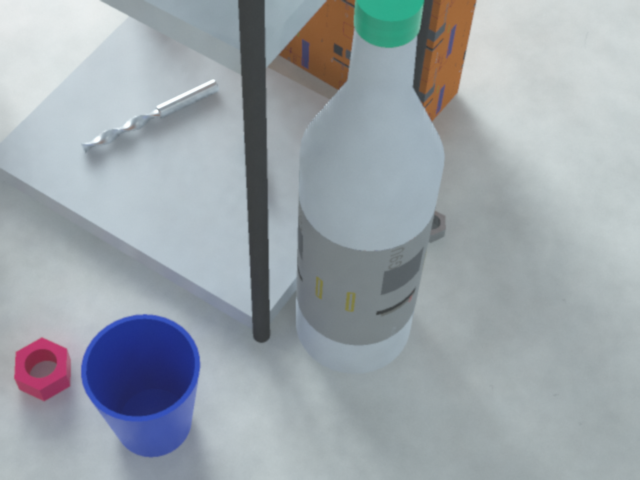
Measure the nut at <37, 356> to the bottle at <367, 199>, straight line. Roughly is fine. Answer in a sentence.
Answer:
The actual distance between the nut at <37, 356> and the bottle at <367, 199> is close to 271 mm.
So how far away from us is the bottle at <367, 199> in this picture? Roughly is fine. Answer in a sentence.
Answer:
The photo places the bottle at <367, 199> at a depth of 572 mm.
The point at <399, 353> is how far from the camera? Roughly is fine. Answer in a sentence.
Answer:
The photo places the point at <399, 353> at a depth of 741 mm.
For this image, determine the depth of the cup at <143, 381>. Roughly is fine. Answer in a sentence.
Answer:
The range from the camera to the cup at <143, 381> is 711 mm.
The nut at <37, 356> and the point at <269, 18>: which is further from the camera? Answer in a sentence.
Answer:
Looking at the nut at <37, 356> and the point at <269, 18>, the one further back is the nut at <37, 356>.
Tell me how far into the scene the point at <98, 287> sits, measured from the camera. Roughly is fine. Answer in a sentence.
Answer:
From where the picture was taken, the point at <98, 287> is about 762 mm away.
